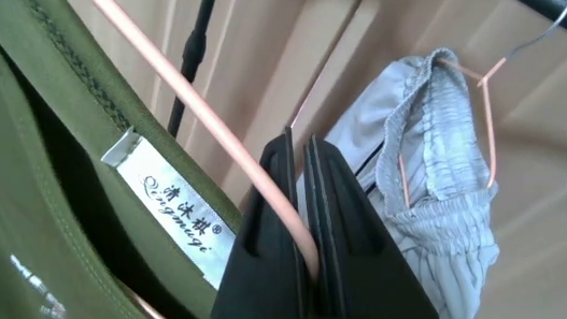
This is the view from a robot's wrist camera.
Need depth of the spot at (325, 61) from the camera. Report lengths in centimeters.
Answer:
The spot at (325, 61) has a depth from the camera of 57 cm.
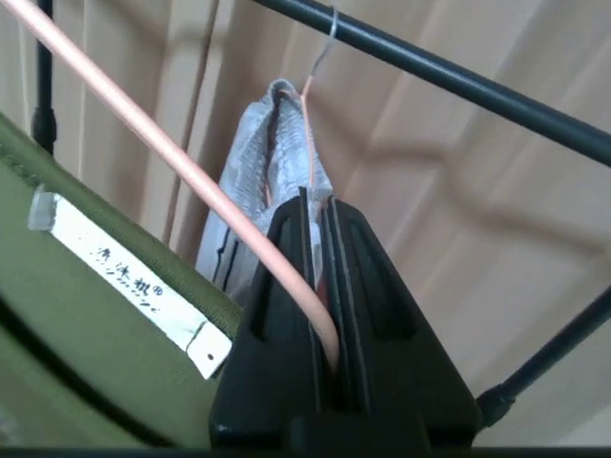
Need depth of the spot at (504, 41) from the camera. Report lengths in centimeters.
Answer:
The spot at (504, 41) has a depth from the camera of 49 cm.
